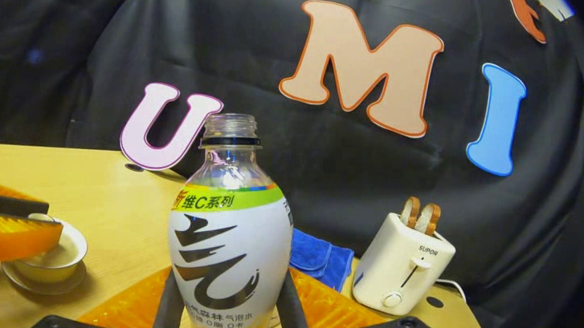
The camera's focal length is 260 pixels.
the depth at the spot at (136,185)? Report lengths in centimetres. 55.0 cm
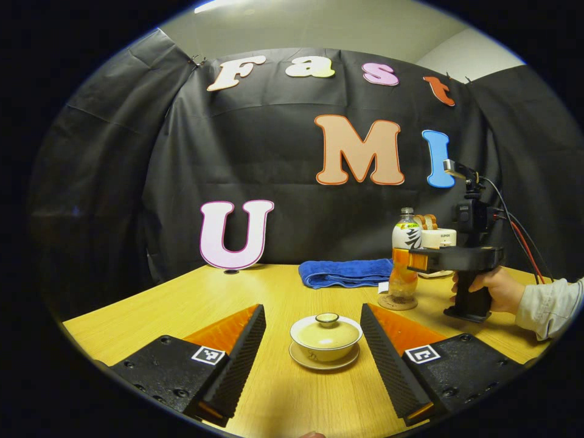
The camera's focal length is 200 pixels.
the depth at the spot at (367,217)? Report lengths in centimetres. 68.4 cm
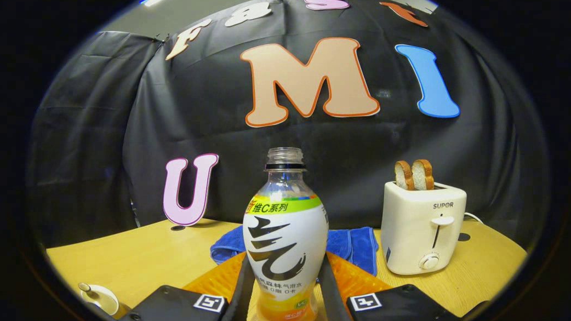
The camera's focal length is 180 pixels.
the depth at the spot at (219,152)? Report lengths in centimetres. 58.3 cm
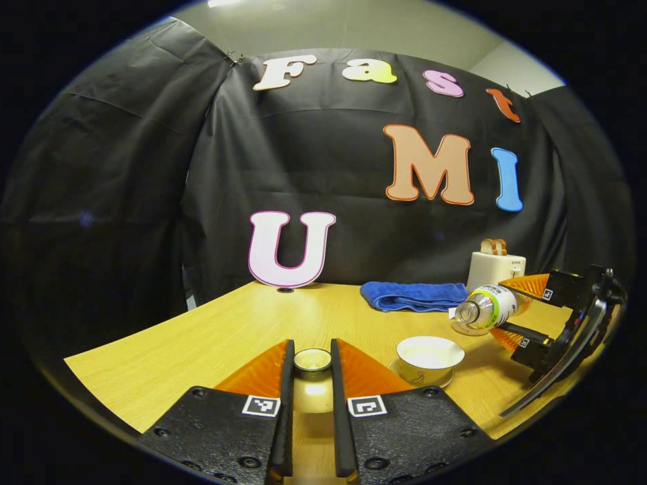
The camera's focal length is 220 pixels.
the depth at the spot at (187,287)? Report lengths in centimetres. 70.0 cm
